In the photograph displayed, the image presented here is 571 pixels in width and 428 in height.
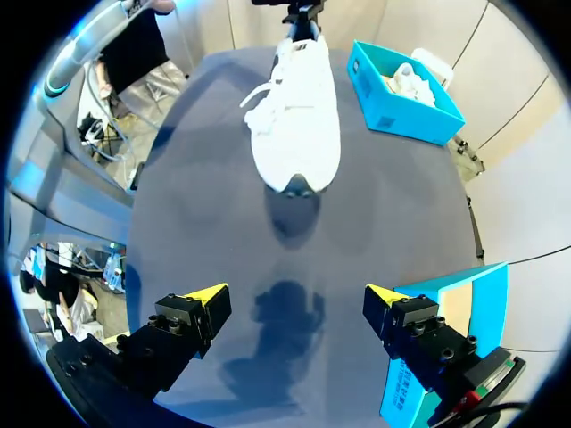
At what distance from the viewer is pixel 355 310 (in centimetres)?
32.7

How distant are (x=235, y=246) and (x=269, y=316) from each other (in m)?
0.15

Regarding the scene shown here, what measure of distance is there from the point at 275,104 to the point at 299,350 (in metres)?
0.40

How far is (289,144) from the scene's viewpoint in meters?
0.17

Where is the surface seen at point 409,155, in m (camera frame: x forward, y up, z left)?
(0.437, 0.178, -0.313)

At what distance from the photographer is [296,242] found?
0.36 m

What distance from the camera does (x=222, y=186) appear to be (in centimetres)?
38.5

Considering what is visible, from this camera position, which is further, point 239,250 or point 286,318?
point 239,250

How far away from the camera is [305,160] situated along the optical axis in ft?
0.55

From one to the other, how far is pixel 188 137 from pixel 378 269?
0.58 meters

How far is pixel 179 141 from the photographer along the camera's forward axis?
0.42m

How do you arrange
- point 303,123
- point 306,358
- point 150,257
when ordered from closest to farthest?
point 303,123 → point 306,358 → point 150,257

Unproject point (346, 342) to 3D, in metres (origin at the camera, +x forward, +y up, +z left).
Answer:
(0.308, -0.247, -0.097)

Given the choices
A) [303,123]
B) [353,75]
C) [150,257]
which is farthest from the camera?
[353,75]

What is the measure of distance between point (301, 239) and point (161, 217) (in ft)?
1.08

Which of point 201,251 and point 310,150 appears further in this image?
point 201,251

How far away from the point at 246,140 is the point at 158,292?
1.370ft

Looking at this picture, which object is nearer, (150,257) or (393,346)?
(393,346)

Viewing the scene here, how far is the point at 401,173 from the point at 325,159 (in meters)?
0.34

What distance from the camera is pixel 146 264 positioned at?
32.6 centimetres

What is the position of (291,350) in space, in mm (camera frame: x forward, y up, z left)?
(300, -256, 13)

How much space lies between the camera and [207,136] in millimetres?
423

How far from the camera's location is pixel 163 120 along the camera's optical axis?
17.53 inches
